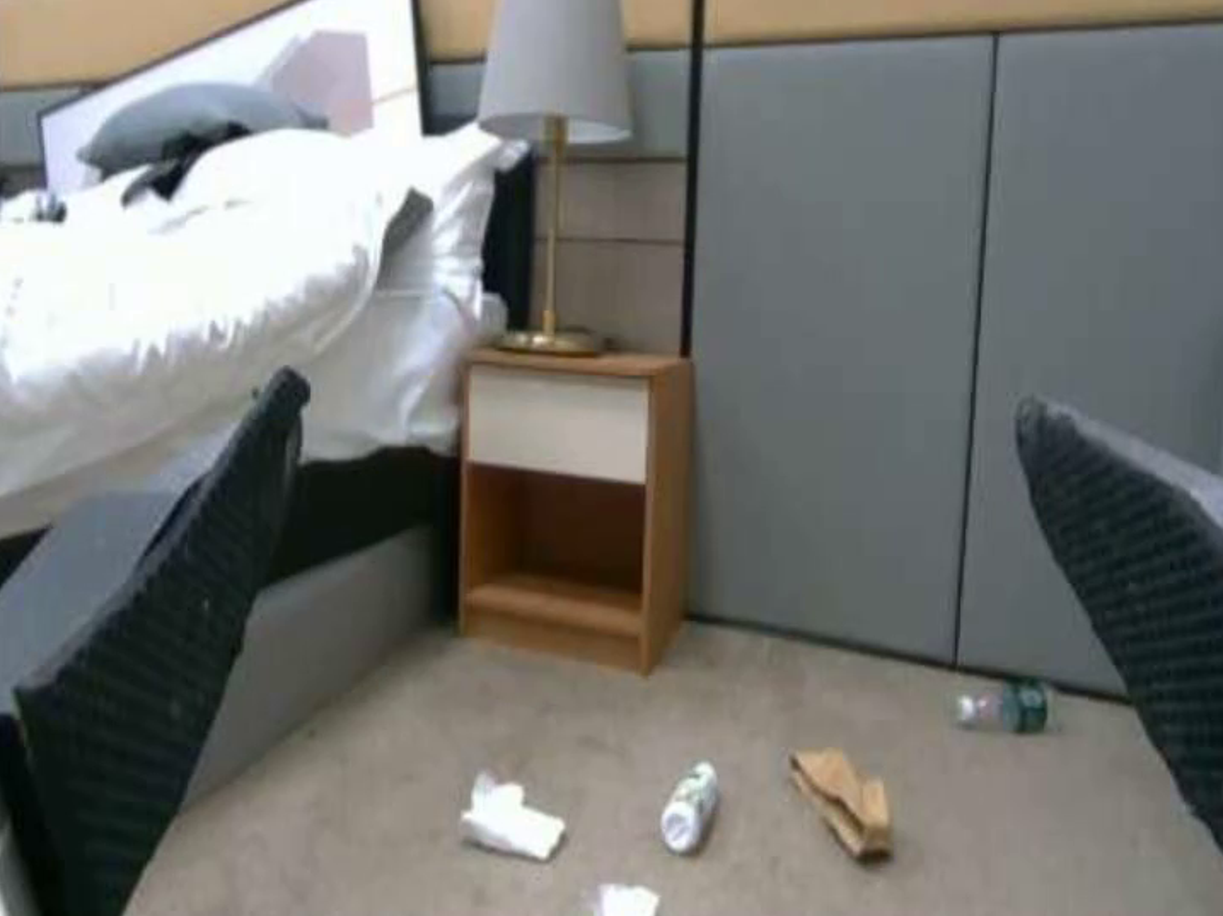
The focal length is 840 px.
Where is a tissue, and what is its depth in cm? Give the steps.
Position in the image: (512, 819)
Edge pixels: (467, 804), (564, 838)
Size in pixels = sqrt((564 - 467)^2 + (838 - 804)^2) = 103 px
Actual size: about 13.0 cm
Distance = focal length * actual size / size in pixels = 840 * 13.0 / 103 = 106.0 cm
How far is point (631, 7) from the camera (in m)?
1.653
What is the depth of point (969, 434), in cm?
150.7
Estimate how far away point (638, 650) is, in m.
1.490
